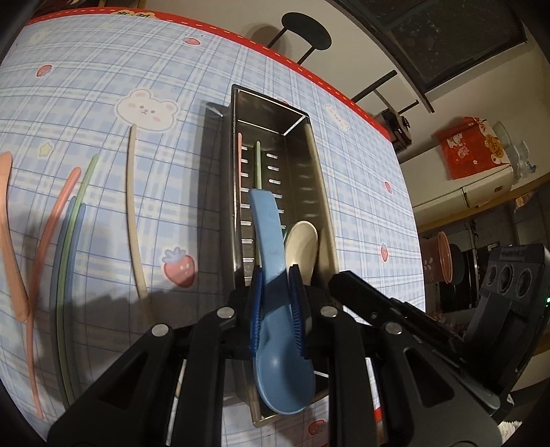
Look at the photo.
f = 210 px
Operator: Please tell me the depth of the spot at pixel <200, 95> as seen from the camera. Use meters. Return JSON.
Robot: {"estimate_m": 0.198}
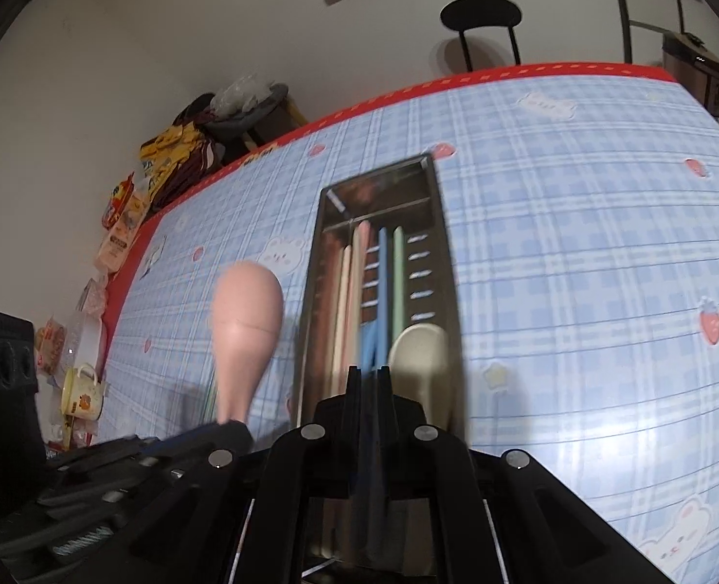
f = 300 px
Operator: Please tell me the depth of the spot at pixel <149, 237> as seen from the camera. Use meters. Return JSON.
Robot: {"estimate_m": 0.621}
